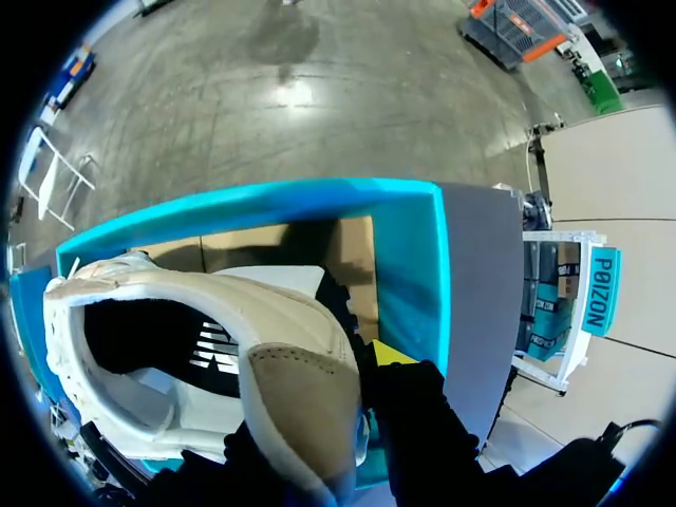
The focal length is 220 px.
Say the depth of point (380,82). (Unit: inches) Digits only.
41.3
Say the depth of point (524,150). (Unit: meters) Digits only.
1.392
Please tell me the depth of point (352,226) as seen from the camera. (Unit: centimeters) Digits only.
26.1
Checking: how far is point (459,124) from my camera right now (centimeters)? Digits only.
119.4
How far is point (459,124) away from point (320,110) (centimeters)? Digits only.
94.2
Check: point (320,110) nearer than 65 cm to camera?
no
